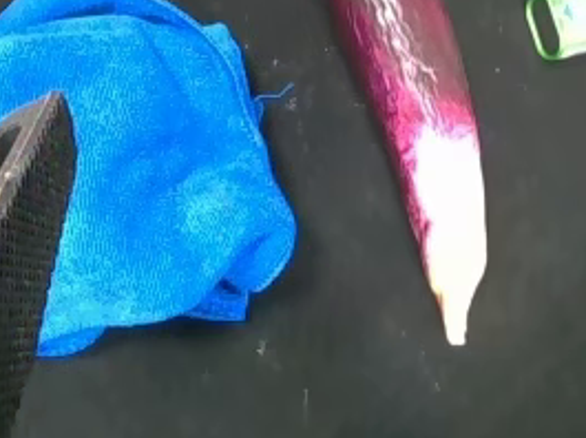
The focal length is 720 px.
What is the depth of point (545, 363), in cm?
29.2
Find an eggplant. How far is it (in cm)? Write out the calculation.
Pixel: (410, 89)
Edges: (387, 140), (473, 110)
Size in the image = sqrt((473 - 387)^2 + (140 - 110)^2) = 91 px
True size: about 3.5 cm
Depth = focal length * true size / size in the image = 720 * 3.5 / 91 = 27.7 cm
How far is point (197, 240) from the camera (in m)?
0.233
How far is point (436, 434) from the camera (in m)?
0.276
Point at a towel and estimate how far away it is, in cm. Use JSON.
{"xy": [135, 158], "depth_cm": 24.3}
